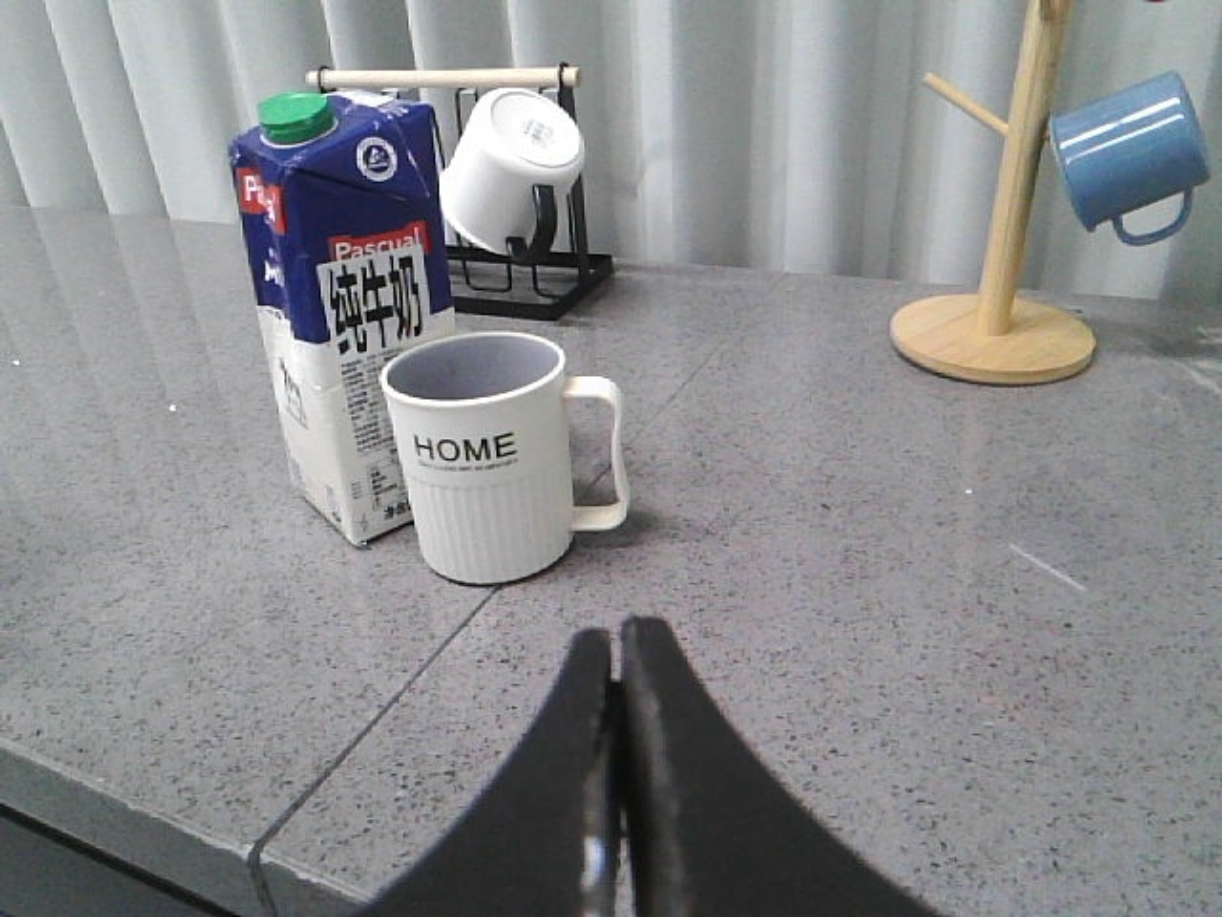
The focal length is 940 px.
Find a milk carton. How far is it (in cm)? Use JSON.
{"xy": [333, 170], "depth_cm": 39.8}
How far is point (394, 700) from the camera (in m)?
0.38
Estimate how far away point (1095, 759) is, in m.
0.33
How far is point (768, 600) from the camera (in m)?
0.42
